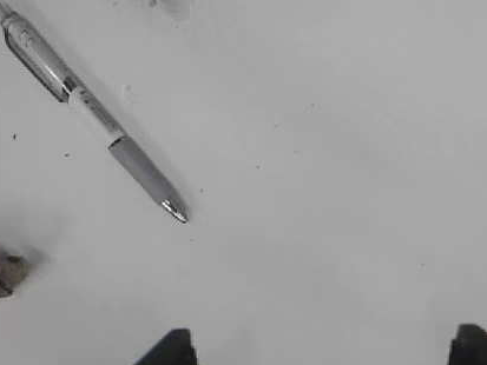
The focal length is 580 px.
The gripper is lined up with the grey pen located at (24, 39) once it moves 14.7 centimetres to the left and 3.5 centimetres up.
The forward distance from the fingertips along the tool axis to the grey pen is 21.7 centimetres.
